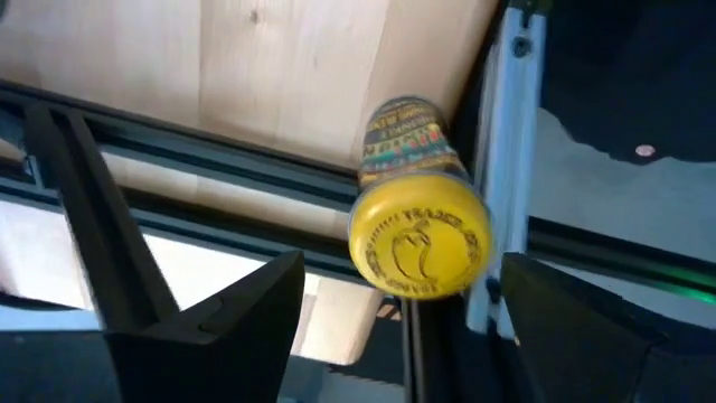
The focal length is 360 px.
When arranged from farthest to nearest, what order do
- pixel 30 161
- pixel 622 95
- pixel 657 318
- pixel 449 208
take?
pixel 622 95 → pixel 30 161 → pixel 449 208 → pixel 657 318

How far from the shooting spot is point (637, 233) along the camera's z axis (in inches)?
9.46

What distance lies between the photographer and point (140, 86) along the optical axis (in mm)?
210

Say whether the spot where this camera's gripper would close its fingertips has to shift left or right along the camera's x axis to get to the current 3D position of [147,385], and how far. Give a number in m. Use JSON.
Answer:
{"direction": "left", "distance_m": 0.035}

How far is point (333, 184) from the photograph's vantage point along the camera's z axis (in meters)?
0.214

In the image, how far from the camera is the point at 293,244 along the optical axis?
24.0 cm

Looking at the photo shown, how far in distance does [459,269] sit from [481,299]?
30 mm

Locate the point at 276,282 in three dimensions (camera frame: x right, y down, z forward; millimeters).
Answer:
(-19, 17, 81)

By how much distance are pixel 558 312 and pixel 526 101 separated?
11.7 cm

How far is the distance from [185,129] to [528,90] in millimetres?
191

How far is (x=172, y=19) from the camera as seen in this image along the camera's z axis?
19.0cm

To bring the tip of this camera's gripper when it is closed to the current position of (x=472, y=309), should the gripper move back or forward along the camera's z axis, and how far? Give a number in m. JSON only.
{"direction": "forward", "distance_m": 0.032}

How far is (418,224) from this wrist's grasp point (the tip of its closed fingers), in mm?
16

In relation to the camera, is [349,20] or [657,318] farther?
[349,20]

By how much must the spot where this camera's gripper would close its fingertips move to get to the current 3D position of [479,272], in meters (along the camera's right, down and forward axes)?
(0.030, 0.004, 0.014)

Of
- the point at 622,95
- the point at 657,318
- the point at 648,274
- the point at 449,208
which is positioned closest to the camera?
the point at 657,318

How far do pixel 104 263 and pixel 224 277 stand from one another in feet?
0.480

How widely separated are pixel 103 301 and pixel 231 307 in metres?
0.074

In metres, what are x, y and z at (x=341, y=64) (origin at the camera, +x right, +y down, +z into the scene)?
(-0.011, -0.077, 0.197)

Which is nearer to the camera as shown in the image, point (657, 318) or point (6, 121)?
point (657, 318)

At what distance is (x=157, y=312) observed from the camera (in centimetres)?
11.6

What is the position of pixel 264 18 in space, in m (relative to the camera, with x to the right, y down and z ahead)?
(-0.050, -0.097, 0.187)

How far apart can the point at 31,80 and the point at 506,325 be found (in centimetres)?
28.8

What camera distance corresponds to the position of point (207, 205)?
9.65 inches

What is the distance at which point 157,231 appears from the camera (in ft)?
0.776

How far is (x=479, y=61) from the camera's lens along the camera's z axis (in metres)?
0.193

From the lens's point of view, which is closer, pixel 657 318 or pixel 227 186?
pixel 657 318
